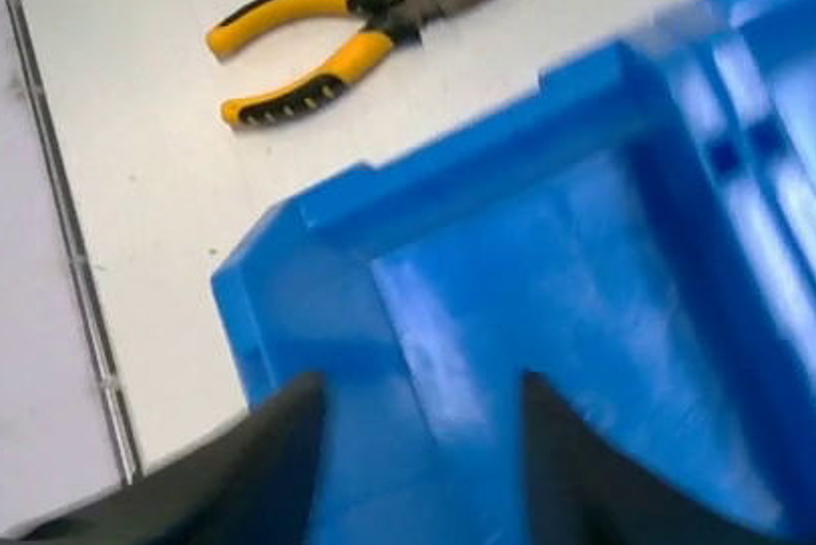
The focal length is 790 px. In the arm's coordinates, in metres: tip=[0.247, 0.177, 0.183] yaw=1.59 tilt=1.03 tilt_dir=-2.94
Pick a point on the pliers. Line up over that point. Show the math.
Pliers: at (398, 5)
Going straight down, the gripper lands at: (557, 393)
Gap right in the image ≈ -0.066 m
Gap up in the image ≈ 0.164 m
Image right, in the arm's axes = (cos(yaw), sin(yaw)) = (cos(1.59), sin(1.59)) = (-0.019, 1.000)
Image up, in the arm's axes = (-sin(yaw), cos(yaw)) = (-1.000, -0.019)
Move = gap right × image right + gap up × image up = -0.066 × (-0.019, 1.000) + 0.164 × (-1.000, -0.019) = (-0.163, -0.069) m
Target = tip + move = (0.247, 0.177) + (-0.163, -0.069) = (0.084, 0.108) m
Length of the move = √((-0.163)² + (-0.069)²) = 0.177 m
Lined up already (within 0.02 m)? 0.177 ≥ 0.02, so no
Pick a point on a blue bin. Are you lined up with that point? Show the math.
Blue bin: at (782, 230)
Going straight down, the gripper lands at: (557, 393)
Gap right in the image ≈ 0.072 m
Gap up in the image ≈ 0.040 m
Image right, in the arm's axes = (cos(yaw), sin(yaw)) = (cos(1.59), sin(1.59)) = (-0.019, 1.000)
Image up, in the arm's axes = (-sin(yaw), cos(yaw)) = (-1.000, -0.019)
Move = gap right × image right + gap up × image up = 0.072 × (-0.019, 1.000) + 0.040 × (-1.000, -0.019) = (-0.041, 0.071) m
Target = tip + move = (0.247, 0.177) + (-0.041, 0.071) = (0.206, 0.248) m
Length of the move = √((-0.041)² + 0.071²) = 0.082 m
Lined up (within 0.02 m)? 0.082 ≥ 0.02, so no
